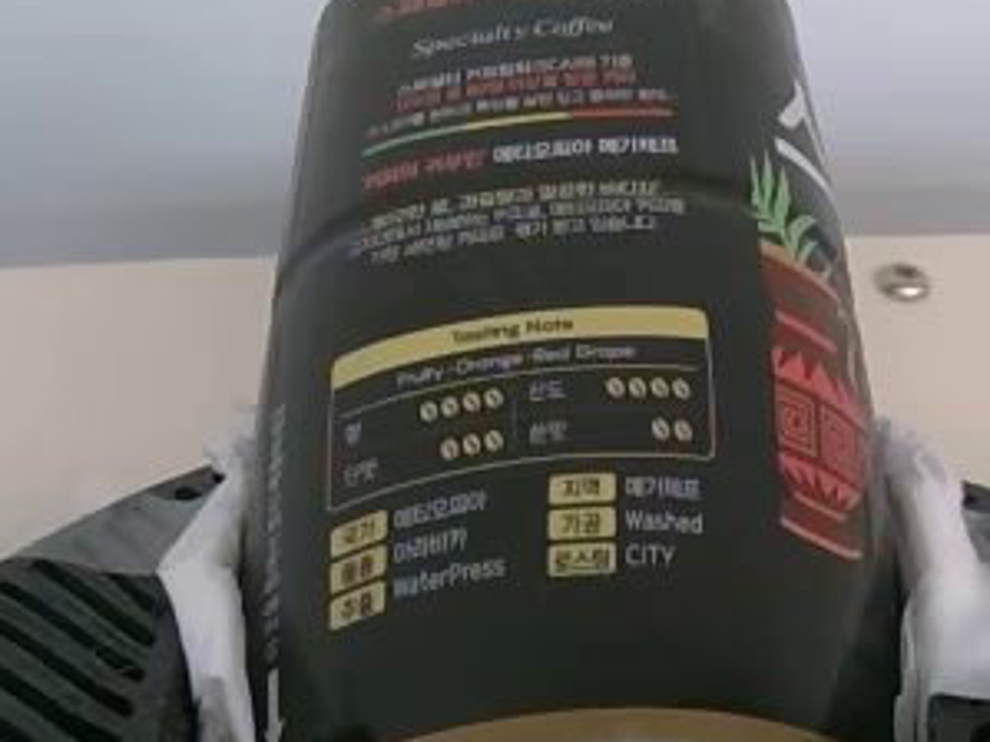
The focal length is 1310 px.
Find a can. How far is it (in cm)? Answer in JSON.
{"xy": [571, 601], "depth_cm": 9.1}
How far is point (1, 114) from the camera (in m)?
0.324
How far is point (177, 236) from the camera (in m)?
0.357
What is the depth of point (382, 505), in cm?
9.8
